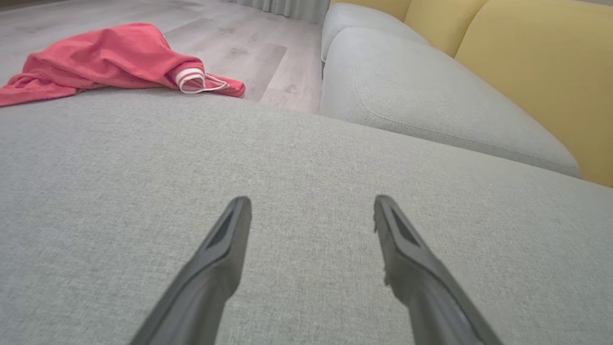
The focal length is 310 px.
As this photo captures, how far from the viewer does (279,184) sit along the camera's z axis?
27.8 cm

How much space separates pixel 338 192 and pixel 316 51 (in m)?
2.320

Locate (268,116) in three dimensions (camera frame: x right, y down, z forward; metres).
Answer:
(-0.049, -0.073, 0.407)

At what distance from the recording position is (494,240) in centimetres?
27.5

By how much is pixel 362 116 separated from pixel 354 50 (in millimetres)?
516

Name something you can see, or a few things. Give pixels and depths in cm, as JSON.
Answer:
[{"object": "yellow backrest", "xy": [570, 65], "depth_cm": 83.0}]

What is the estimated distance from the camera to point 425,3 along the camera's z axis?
7.101 feet

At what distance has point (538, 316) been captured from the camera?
0.219 m

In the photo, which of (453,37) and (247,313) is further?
(453,37)

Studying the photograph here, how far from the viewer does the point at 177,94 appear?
1.345 ft

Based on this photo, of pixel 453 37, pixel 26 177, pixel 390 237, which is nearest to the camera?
pixel 390 237

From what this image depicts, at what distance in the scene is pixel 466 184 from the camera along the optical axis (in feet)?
1.154

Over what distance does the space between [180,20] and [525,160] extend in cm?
236.1

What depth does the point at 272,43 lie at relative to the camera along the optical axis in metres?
2.289

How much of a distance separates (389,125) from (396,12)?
2.376m

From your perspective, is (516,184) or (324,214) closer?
(324,214)

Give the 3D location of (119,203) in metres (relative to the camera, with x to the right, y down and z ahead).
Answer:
(-0.137, 0.023, 0.226)

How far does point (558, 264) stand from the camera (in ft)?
0.874
